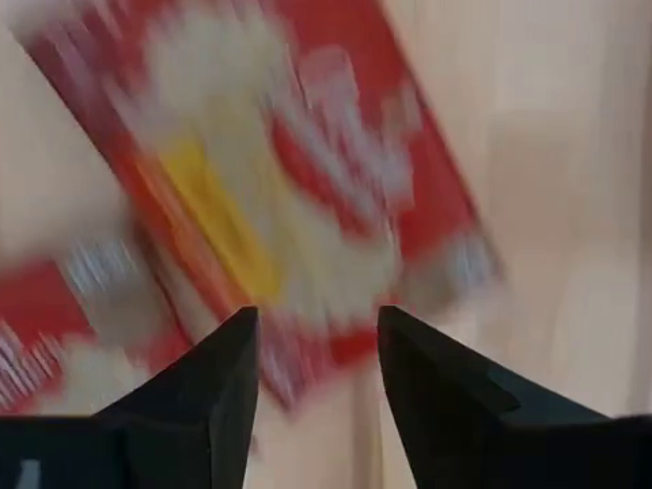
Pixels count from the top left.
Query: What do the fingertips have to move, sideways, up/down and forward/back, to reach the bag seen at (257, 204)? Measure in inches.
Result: left: 0.8in, then up: 0.6in, then forward: 2.0in
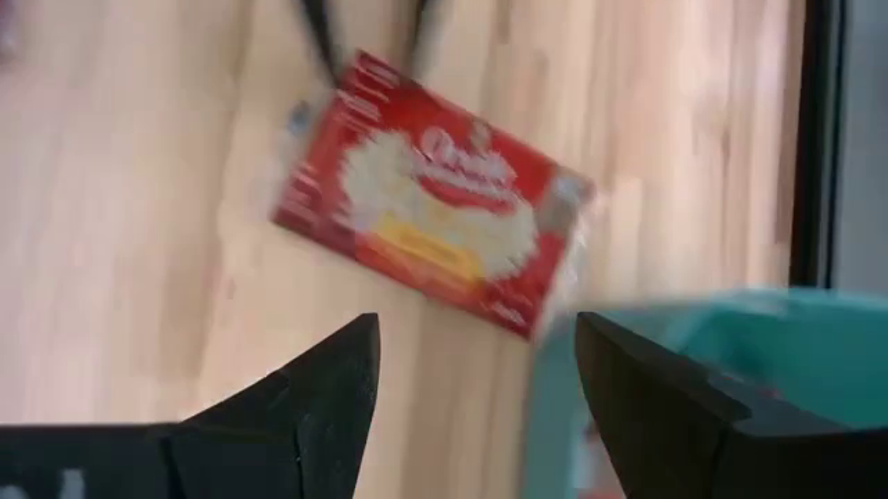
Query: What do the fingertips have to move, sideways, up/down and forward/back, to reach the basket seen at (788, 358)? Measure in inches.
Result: right: 7.7in, then down: 3.8in, then forward: 5.1in
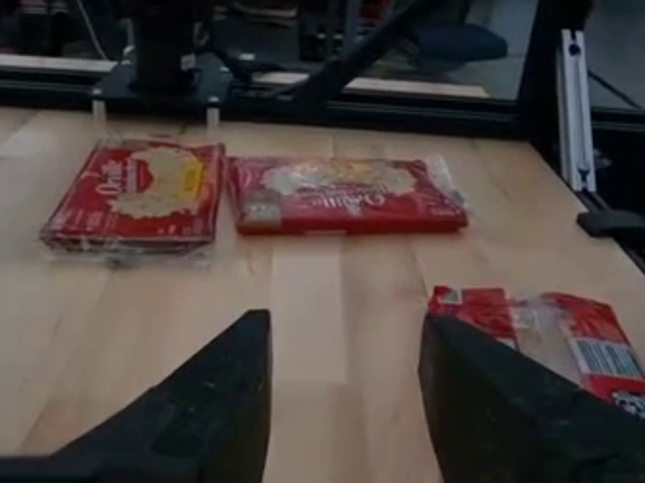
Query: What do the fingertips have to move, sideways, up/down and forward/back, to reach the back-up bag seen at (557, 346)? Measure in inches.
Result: right: 4.6in, then down: 4.0in, then forward: 6.9in
